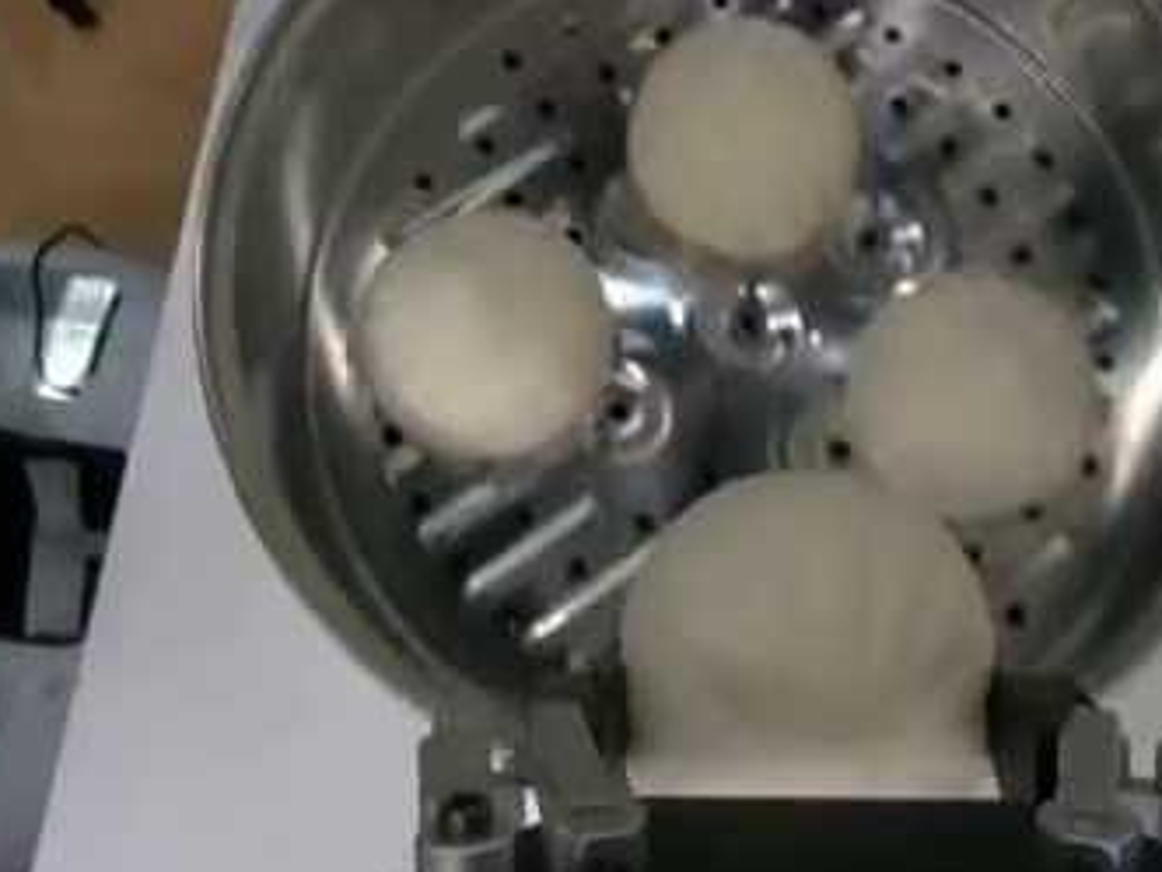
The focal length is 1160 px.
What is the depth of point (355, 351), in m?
0.36
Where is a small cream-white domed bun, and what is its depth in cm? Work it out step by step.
Position in the image: (484, 320)
Opposite edges: (362, 334), (610, 334)
Apparent span = 610 - 362 = 248 px
Actual span ≈ 7.2 cm
Depth = focal length * actual span / apparent span = 1160 * 7.2 / 248 = 33.7 cm
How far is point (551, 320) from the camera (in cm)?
33.6
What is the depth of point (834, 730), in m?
0.23
